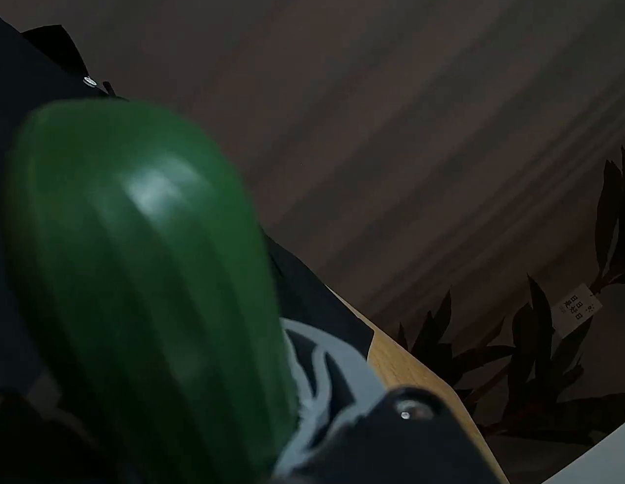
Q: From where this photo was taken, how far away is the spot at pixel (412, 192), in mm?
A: 1241mm
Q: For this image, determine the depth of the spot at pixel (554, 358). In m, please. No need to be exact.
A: 1.24m
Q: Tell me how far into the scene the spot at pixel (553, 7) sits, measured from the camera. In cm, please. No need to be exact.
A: 108cm
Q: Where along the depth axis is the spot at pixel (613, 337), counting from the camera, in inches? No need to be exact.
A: 49in
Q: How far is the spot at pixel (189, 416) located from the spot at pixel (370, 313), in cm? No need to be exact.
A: 139cm
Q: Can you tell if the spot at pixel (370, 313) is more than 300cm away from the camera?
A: no
